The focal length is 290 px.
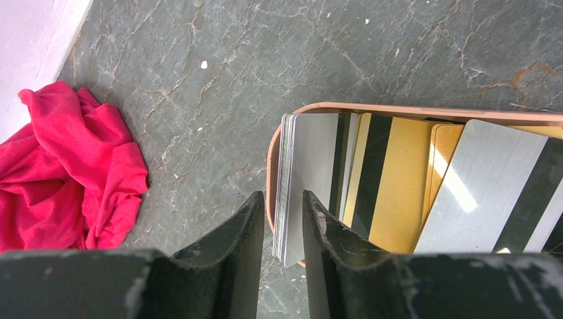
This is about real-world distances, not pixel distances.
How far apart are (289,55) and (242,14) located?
0.05 metres

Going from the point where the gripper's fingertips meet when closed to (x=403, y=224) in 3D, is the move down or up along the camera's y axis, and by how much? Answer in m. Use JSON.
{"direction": "down", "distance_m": 0.019}

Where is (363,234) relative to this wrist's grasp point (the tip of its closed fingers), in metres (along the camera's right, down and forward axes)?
(0.051, 0.029, 0.033)

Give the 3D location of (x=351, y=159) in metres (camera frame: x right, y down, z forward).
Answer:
(0.040, 0.000, 0.177)

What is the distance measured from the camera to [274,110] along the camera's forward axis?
21.8 cm

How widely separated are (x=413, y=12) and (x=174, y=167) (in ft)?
0.78

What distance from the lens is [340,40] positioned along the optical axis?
0.608 feet

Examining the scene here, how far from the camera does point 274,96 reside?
0.22 metres

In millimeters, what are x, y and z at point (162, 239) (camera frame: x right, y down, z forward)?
(-134, 86, 311)

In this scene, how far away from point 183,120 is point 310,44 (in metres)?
0.14

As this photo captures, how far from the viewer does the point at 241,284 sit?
7.7cm

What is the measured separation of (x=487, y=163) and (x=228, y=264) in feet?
0.46

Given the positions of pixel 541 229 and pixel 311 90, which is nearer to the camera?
pixel 541 229

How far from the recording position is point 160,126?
28.2cm

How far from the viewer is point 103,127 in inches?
11.10

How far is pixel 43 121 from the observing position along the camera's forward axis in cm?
26.8

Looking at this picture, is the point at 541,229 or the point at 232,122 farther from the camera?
the point at 232,122

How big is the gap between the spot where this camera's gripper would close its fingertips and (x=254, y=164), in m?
0.09

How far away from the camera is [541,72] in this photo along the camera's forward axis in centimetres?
14.2

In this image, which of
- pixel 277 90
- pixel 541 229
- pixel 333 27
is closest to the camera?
pixel 541 229

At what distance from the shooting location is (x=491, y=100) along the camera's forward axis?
0.503 feet

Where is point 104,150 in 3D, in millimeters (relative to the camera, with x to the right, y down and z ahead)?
(-180, -10, 283)

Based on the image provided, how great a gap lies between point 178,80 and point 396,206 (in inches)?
8.31

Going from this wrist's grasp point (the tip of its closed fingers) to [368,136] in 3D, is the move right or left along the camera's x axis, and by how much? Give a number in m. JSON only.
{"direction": "right", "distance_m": 0.051}

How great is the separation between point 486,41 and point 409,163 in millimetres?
75

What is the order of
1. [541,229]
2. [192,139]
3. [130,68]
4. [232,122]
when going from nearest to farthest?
[541,229] → [232,122] → [192,139] → [130,68]
